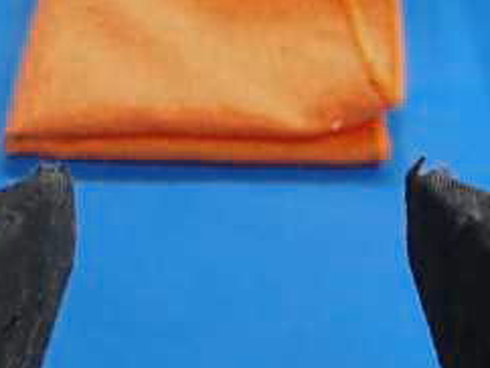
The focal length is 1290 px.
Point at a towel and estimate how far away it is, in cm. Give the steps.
Location: (211, 39)
Edge pixels: (31, 30), (404, 46)
Size in pixels = sqrt((404 - 31)^2 + (46 - 30)^2) = 373 px
Actual size: about 15.0 cm
Distance from the camera = focal length * actual size / size in pixels = 1290 * 15.0 / 373 = 51.9 cm
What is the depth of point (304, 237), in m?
0.45
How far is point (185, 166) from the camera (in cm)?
48.4
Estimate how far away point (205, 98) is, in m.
0.48
